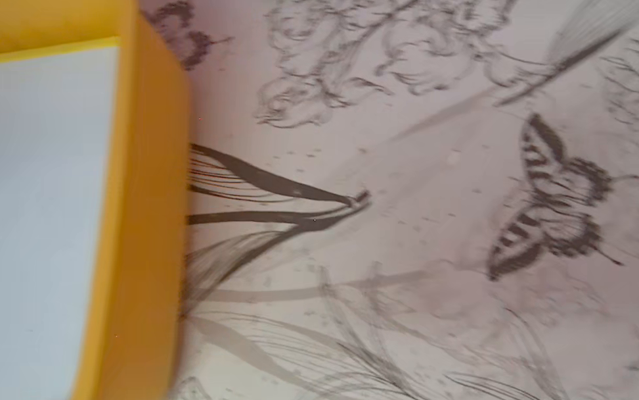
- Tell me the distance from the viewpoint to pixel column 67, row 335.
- approximately 11.3 inches
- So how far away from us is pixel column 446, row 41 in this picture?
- approximately 10.5 inches
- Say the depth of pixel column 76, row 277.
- approximately 11.8 inches
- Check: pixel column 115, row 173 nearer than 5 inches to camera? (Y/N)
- N
